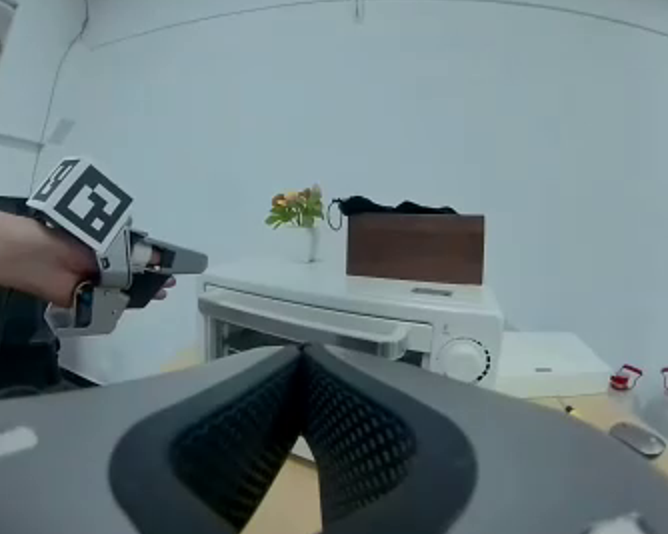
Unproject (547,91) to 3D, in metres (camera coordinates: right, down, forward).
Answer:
(0.945, -0.706, 1.029)

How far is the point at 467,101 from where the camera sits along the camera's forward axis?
3.534 feet

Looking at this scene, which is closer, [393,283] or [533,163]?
[393,283]

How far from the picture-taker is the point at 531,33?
98.9cm

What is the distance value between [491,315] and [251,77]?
1343 millimetres

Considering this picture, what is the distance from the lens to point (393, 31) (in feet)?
3.464

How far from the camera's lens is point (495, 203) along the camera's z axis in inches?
44.47

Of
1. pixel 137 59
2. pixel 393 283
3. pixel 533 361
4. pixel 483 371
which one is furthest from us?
pixel 137 59

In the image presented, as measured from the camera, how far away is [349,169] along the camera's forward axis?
46.02 inches

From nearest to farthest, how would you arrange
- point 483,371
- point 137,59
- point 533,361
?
1. point 483,371
2. point 533,361
3. point 137,59

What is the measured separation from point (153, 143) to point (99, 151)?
39.8 cm

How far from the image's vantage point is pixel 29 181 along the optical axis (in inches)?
45.88

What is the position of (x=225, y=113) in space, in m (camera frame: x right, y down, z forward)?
(-0.490, -0.683, 1.184)

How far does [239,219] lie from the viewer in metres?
1.245

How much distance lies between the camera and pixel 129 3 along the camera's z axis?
112.5 cm

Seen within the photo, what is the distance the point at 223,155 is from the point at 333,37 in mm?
730

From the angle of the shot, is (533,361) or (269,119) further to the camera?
(269,119)

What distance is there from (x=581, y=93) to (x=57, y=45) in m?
2.851

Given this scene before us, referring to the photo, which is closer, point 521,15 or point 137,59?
point 521,15

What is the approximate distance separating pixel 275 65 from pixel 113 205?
1.239 metres

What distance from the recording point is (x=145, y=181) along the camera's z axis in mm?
1274

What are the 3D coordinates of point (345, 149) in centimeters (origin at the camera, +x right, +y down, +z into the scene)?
(5.0, -47.3, 115.8)

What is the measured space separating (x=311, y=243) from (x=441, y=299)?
28.6cm
